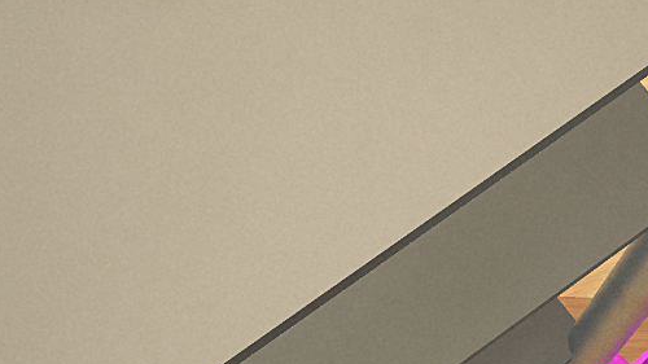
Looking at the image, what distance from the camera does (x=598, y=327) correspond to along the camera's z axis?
2.398 ft

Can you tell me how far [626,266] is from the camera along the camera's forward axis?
67.0 centimetres

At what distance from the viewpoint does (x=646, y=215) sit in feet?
1.902

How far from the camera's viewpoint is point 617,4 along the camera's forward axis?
37.3cm

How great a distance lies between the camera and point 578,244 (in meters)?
0.575
